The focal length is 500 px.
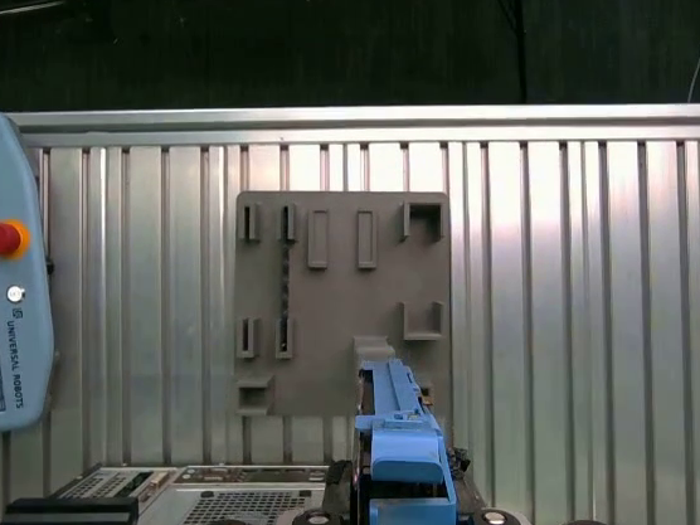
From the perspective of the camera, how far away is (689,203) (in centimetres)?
48.6

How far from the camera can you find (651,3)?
1.34 m

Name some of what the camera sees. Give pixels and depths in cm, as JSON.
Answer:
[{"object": "teach pendant", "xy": [1, 282], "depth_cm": 45.8}, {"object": "holder block", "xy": [340, 309], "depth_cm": 48.0}]

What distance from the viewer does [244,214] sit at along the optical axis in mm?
468

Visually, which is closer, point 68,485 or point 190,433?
point 68,485

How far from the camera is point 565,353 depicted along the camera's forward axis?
0.48m

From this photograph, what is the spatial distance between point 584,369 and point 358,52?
3.612ft

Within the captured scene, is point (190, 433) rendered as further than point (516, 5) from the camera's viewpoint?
No

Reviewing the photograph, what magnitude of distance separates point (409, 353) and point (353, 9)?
1.15m

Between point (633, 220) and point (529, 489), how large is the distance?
28.6 cm

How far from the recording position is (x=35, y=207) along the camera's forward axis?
46.3cm

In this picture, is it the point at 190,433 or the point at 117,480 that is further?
the point at 190,433

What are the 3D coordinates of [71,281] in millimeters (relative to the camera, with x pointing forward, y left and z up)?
(498, 276, -19)

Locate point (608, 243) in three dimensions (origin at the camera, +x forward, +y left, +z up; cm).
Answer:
(48.8, -25.9, 1.9)

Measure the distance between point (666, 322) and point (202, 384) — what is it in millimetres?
465

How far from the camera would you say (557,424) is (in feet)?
1.57

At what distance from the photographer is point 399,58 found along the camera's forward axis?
1.33m

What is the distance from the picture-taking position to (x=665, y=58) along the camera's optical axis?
1328 millimetres
